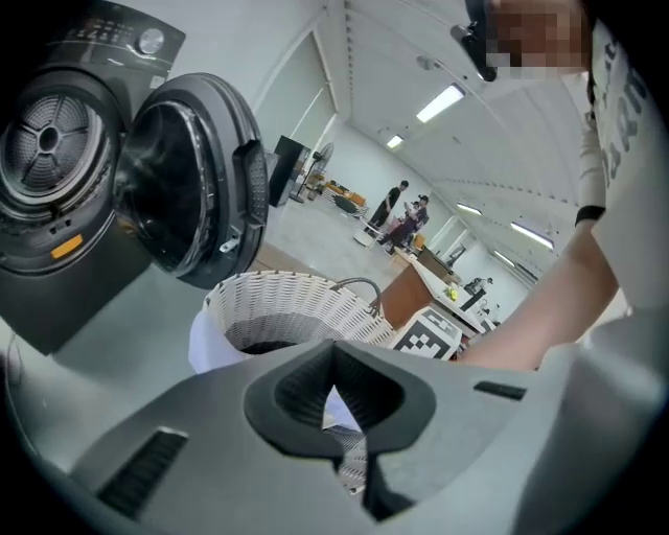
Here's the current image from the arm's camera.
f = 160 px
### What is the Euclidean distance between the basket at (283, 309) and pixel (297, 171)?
Roughly 2.56 metres in a straight line.

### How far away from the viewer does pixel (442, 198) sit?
It's about 5.20 metres away.

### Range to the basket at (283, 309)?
0.39 metres, roughly.

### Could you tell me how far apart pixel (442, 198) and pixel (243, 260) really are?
About 7.11 metres, straight-line.

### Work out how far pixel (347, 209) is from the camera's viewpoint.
Approximately 5.39 metres.

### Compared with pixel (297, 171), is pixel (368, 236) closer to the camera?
no

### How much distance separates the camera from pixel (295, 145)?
Estimated at 1.94 metres.

